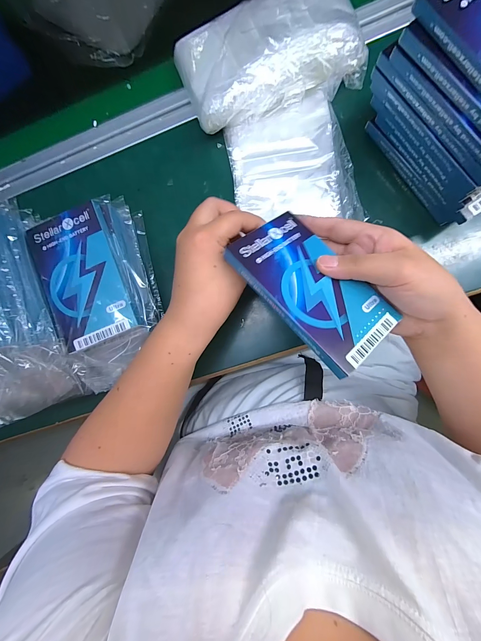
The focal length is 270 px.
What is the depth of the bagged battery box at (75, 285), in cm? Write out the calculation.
Opposite edges: (57, 215), (107, 340)
Actual size ≈ 13.1 cm
Apparent size = √((107 - 57)² + (340 - 215)²) = 135 px
Depth = focal length × actual size / apparent size = 270 × 13.1 / 135 = 26.2 cm
